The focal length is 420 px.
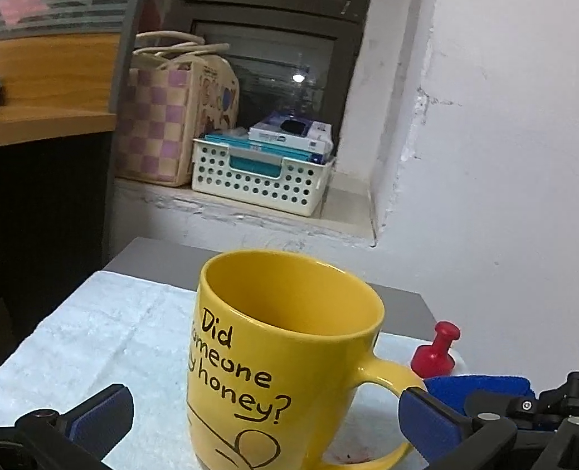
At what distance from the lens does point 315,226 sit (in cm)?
59.3

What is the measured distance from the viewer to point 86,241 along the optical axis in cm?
59.7

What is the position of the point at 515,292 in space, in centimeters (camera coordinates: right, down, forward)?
(33.8, 7.6, 55.1)

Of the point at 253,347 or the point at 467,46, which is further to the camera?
the point at 467,46

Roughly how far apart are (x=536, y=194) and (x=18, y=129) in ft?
2.139

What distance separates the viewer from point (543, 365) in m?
0.568

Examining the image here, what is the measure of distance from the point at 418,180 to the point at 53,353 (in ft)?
1.566

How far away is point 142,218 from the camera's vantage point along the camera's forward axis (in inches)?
24.68

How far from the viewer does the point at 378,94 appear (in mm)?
1264

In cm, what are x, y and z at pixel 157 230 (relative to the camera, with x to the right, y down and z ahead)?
(-20.4, -1.0, 62.7)

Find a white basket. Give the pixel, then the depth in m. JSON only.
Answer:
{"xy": [261, 174], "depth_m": 0.606}

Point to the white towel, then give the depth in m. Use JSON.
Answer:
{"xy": [99, 341], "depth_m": 0.298}

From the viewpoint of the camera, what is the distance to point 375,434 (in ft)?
0.873

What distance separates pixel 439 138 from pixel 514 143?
0.356ft

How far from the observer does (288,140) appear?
0.651 metres

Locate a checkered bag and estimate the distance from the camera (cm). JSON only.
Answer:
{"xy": [171, 118], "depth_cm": 60.3}

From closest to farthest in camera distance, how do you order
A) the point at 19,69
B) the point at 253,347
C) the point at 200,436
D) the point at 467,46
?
the point at 253,347, the point at 200,436, the point at 467,46, the point at 19,69

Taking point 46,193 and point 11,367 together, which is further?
point 46,193

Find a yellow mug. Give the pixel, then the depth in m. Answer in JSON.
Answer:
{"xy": [283, 374], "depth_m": 0.149}

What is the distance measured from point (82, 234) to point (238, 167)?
0.870 feet

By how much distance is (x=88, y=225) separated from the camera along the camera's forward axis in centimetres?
59.0
